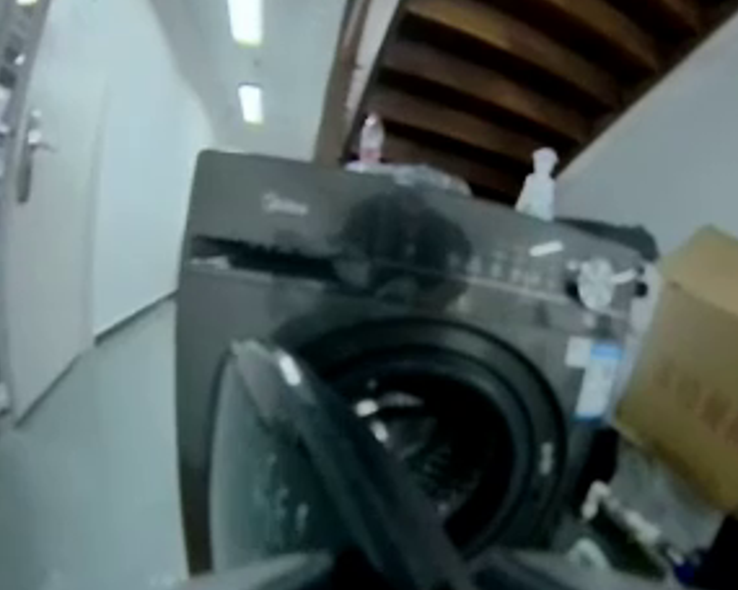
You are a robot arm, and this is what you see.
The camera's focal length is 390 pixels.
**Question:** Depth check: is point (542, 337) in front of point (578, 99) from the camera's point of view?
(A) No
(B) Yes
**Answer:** B

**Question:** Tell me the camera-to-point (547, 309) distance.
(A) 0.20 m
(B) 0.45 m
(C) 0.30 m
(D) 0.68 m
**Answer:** B

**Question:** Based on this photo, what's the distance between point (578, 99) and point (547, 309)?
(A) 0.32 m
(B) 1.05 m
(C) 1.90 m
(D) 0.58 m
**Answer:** C

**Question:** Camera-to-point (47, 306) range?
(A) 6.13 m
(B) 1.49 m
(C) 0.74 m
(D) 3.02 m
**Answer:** B

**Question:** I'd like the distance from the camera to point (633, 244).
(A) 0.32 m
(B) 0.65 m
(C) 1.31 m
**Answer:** C

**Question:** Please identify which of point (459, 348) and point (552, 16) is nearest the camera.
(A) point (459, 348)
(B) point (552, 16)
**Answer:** A

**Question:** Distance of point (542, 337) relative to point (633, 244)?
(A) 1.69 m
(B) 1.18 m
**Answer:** B

